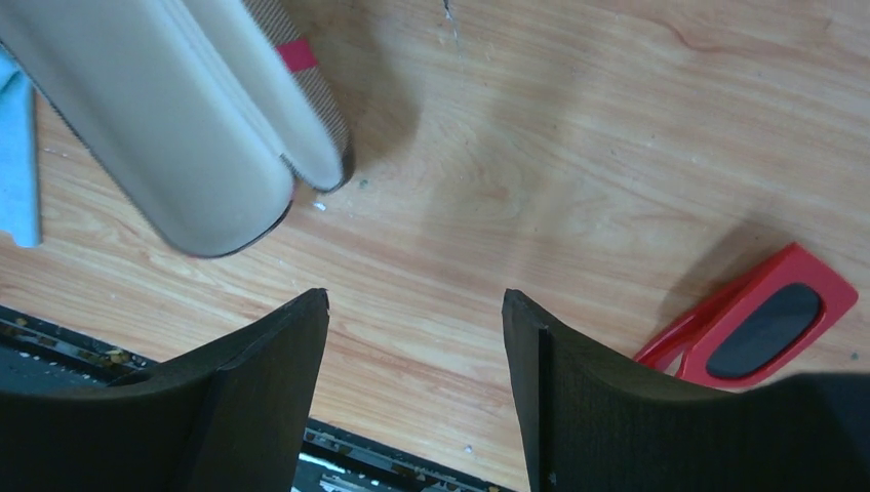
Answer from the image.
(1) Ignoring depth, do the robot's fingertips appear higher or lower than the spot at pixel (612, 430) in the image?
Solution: In the image, the robot's fingertips appear higher than the spot at pixel (612, 430).
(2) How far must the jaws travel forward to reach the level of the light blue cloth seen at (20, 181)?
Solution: About 93 millimeters.
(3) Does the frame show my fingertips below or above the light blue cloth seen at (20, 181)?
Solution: In the frame, the fingertips are below the light blue cloth seen at (20, 181).
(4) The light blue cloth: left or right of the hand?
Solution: Left, that's it.
